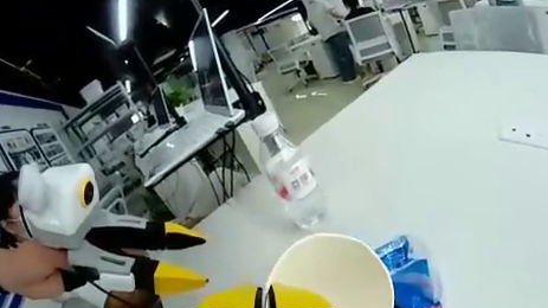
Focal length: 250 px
Question: Is the bottle at pixel (x=287, y=167) small enough across to fit a 10 centimetres opening? Format: JSON
Answer: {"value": true}

Question: What is the depth value of the bottle at pixel (x=287, y=167), in centimeters? Format: JSON
Answer: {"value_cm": 31.0}

